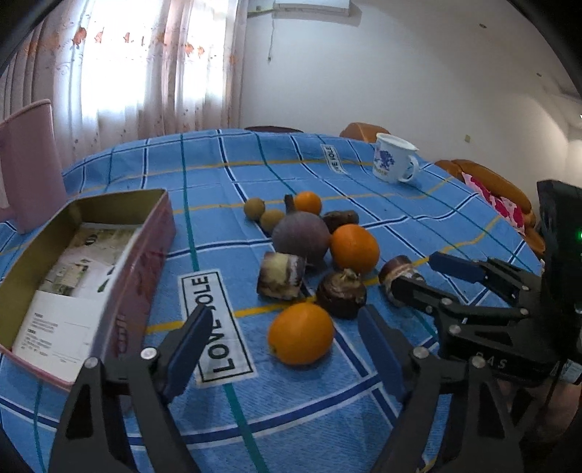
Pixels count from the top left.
Operator: what depth is the spot at pixel x=225, y=70 at
Reply in plain English.
Robot: 1569 millimetres or so.
Operator: Please report the distance between the lens and the spot at pixel x=174, y=376. Reply in plain English.
Robot: The camera is 63 millimetres from the spot at pixel x=174, y=376.
Operator: Is the spot at pixel x=463, y=274 further back in the scene than the spot at pixel x=374, y=193? Answer yes or no.
Robot: No.
Operator: Estimate the camera's range to the spot at pixel x=130, y=298. Reply in plain English.
Robot: Looks like 111 millimetres.
